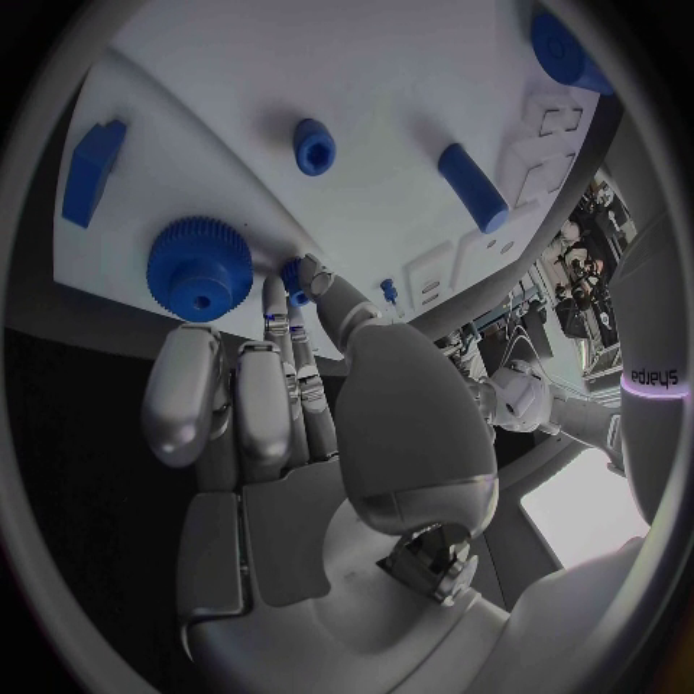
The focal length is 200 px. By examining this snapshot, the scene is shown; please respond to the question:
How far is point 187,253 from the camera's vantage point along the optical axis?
0.232 ft

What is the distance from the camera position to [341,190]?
0.08 m

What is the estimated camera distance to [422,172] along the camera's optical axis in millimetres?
82

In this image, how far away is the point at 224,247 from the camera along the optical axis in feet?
0.26

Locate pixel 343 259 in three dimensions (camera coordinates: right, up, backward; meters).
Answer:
(0.002, 0.050, -0.135)

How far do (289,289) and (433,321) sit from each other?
374mm

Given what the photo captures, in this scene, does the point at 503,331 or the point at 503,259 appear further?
the point at 503,331

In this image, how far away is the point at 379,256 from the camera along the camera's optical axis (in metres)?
0.15

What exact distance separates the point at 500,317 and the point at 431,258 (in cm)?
147.7

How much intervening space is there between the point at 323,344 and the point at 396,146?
0.22 meters

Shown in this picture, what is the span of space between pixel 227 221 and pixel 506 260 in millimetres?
364

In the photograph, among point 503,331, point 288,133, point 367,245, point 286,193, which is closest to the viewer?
point 288,133

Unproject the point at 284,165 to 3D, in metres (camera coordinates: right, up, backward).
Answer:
(-0.022, 0.057, -0.062)

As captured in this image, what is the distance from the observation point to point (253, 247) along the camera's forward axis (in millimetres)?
102

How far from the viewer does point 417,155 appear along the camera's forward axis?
7.2 centimetres

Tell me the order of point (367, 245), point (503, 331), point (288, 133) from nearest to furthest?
1. point (288, 133)
2. point (367, 245)
3. point (503, 331)

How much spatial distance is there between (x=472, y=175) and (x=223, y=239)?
11.8cm

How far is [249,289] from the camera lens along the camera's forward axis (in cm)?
11.0

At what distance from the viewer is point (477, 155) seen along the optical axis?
82mm

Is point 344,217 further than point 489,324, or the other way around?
point 489,324

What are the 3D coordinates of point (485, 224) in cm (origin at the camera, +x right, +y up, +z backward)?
(6.3, 4.3, -6.6)

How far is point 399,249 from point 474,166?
0.09m
